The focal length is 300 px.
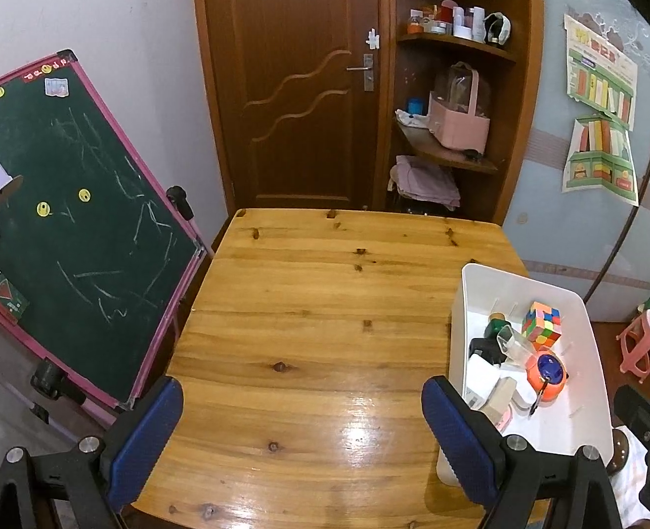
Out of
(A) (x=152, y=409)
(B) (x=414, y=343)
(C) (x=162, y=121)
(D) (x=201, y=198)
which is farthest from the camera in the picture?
(D) (x=201, y=198)

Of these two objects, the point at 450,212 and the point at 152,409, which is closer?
the point at 152,409

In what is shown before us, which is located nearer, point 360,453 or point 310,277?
point 360,453

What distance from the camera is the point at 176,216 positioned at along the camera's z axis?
73.9 centimetres

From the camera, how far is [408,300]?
1.657 feet

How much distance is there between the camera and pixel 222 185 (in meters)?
1.665

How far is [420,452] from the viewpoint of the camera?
1.021ft

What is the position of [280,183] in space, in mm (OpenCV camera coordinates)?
(-245, -460, 1671)

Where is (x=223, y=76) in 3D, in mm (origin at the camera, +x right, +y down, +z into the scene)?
(-486, -969, 1267)

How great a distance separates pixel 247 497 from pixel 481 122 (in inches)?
47.38

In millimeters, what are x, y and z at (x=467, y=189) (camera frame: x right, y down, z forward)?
(610, -328, 1175)

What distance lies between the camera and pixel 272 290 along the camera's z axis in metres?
0.517

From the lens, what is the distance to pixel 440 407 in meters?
0.094

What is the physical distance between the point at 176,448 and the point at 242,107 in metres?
1.528

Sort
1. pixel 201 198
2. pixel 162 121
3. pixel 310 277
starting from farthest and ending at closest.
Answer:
1. pixel 201 198
2. pixel 162 121
3. pixel 310 277

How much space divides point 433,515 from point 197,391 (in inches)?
13.83

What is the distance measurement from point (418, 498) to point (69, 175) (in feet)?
2.592

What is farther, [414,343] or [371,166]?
[371,166]

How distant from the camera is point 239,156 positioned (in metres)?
1.569

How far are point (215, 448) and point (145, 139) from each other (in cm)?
103.3

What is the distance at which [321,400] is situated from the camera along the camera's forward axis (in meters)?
0.368

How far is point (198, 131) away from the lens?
4.256 feet
